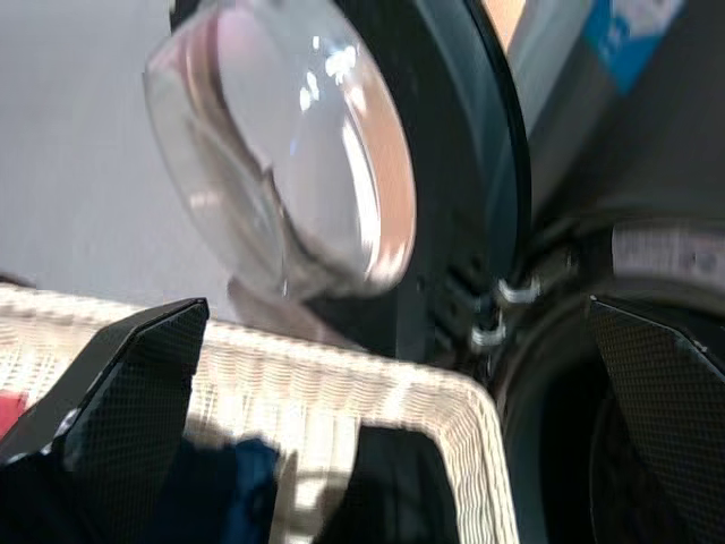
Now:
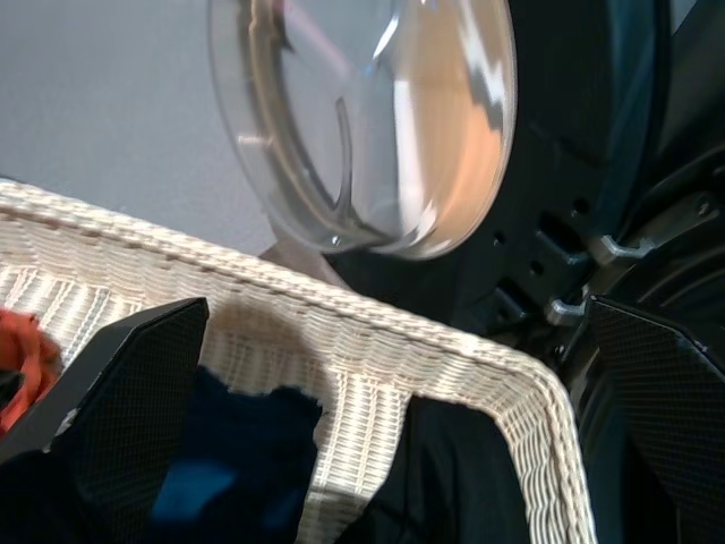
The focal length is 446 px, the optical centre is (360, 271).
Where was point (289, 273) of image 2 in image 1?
[243, 332]
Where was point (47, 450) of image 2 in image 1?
on the gripper
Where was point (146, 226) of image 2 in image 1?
[112, 305]
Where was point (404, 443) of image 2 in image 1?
[354, 467]
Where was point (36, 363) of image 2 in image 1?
hidden
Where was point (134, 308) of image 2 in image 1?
hidden
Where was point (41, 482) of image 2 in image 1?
on the gripper
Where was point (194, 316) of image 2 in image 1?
on the gripper
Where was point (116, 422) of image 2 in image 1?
on the gripper
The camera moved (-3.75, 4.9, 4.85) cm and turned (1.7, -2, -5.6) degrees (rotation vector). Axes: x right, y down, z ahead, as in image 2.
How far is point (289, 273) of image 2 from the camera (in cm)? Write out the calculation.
Match in image 1: (243, 332)
Lens distortion: small
Corrected for the turn = (243, 332) rotated by (-1.7, 2, 5.6) degrees = (253, 334)
Disparity in y = 334 - 273 = 61 px
Pixels from centre = 334 - 271 = 63 px
Depth = (focal length * move down - pixels from centre * move ahead) / disparity = (446 * 4.9 - 63 * 4.85) / 61 = (2185.4 - 305.55) / 61 = 1879.85 / 61 = 30.8 cm
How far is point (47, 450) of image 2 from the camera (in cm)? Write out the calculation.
Match in image 1: it moves with the camera, so can't triangulate
Depth by eye ~ 5.4 cm
